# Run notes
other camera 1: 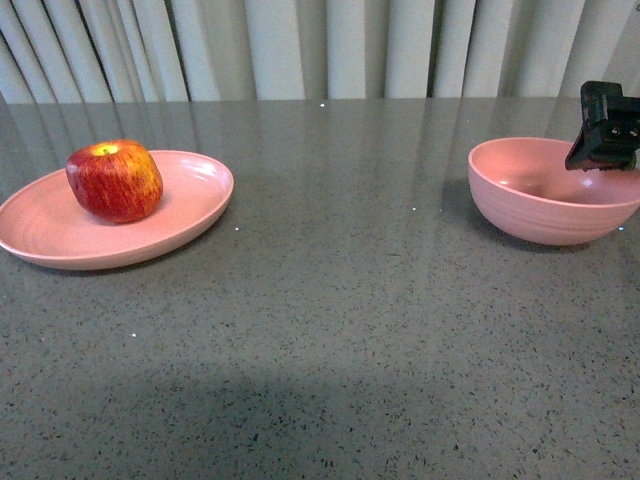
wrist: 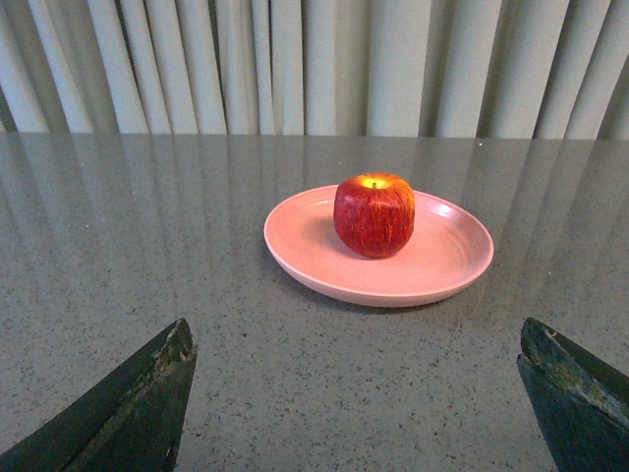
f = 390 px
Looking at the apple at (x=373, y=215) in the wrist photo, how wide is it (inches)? 2.6 inches.
